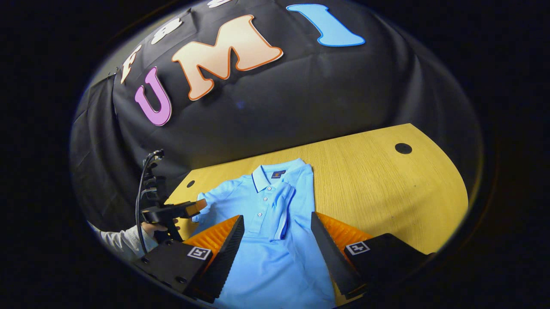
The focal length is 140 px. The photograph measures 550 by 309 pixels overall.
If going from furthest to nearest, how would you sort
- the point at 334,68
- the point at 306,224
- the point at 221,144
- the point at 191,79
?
the point at 221,144, the point at 191,79, the point at 334,68, the point at 306,224

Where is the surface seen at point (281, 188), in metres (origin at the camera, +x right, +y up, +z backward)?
(0.013, -0.077, -0.301)

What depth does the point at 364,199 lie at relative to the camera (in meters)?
0.218

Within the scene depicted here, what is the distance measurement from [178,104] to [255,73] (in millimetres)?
324

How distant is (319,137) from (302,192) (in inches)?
9.42

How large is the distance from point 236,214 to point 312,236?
19.6cm

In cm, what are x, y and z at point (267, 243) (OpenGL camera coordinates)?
(-1.4, -18.6, -21.3)

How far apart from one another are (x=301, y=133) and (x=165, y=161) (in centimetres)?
73.2

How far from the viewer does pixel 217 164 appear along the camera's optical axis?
58.7cm

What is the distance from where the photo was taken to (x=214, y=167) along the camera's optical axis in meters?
0.578

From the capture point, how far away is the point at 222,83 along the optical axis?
35.0 cm

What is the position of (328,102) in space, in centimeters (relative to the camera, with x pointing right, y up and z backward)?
(16.0, 18.8, -36.1)

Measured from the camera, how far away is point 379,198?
0.202 meters

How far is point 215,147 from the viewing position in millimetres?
517

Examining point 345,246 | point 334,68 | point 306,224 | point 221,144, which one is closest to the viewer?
point 345,246

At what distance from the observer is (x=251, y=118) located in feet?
1.399

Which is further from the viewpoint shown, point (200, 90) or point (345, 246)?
point (200, 90)

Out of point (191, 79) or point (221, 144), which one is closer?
point (191, 79)

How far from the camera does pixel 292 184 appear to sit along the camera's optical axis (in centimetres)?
32.2

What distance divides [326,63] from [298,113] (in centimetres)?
20.6

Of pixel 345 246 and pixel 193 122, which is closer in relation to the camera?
pixel 345 246

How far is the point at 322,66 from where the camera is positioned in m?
0.289

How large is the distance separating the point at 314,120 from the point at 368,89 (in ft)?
0.735
